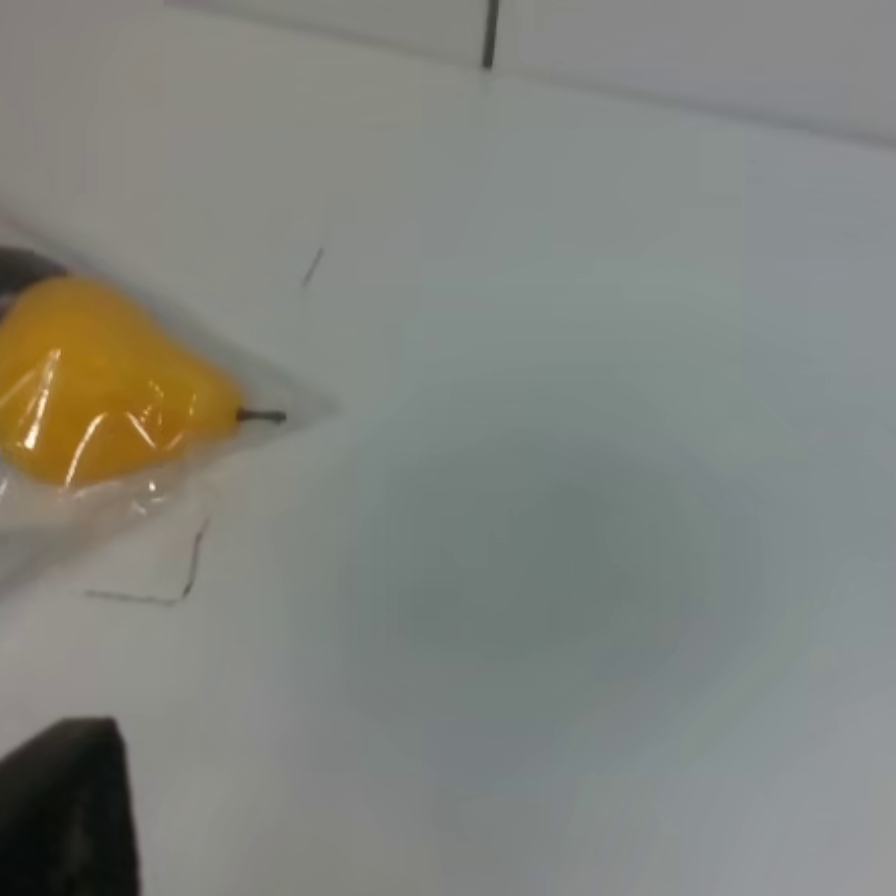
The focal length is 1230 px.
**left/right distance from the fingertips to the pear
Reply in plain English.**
173 millimetres left to line up with the pear.

